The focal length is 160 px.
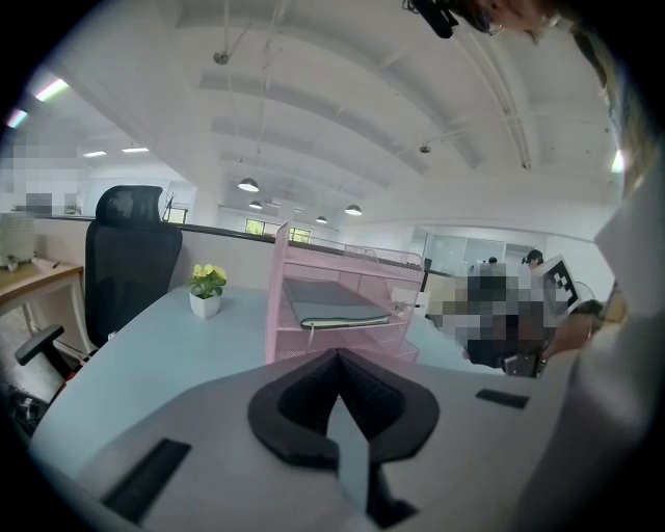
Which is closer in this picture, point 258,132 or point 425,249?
point 258,132

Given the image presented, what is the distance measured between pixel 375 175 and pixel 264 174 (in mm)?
3228

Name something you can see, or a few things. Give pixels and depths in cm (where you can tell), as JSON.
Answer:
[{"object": "black chair", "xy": [129, 260]}, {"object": "dark grey notebook", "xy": [334, 304], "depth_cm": 23.3}]

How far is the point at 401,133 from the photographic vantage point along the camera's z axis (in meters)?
2.337

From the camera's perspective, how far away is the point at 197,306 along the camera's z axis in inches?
13.74

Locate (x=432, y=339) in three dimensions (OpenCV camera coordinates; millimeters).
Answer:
(384, 284, 531)

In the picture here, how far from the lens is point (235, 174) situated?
3903mm

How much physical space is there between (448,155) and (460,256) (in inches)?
108.70

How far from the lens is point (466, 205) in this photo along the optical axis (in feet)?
8.705

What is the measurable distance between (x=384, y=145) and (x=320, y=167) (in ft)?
5.957

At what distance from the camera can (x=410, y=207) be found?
3773 millimetres

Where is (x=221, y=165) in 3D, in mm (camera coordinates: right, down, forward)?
(-3314, -2976, 3502)

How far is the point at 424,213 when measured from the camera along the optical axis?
3504mm

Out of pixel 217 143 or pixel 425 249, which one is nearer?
pixel 217 143

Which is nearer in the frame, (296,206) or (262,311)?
(262,311)

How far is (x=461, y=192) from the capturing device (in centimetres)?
268.2

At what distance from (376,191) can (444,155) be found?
7.417ft

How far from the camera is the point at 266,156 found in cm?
341.2
